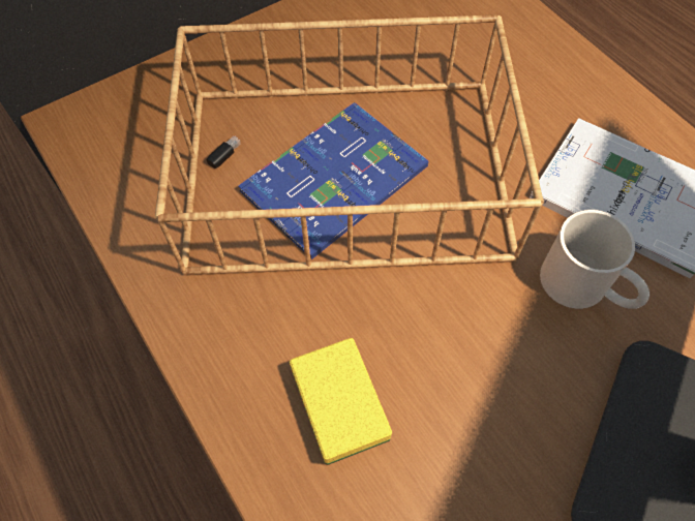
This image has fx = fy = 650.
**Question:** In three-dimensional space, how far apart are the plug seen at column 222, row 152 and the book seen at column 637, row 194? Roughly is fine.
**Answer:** about 50 cm

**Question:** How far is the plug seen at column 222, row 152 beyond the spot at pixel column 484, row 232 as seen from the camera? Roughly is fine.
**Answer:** about 12 cm

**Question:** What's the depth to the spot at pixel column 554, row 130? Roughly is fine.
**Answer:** about 84 cm

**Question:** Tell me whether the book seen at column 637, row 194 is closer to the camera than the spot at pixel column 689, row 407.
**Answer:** no

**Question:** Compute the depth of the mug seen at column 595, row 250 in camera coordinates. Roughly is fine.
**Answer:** about 73 cm

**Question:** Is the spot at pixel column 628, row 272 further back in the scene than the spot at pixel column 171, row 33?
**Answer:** no

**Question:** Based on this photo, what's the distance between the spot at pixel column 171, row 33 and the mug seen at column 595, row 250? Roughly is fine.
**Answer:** about 62 cm

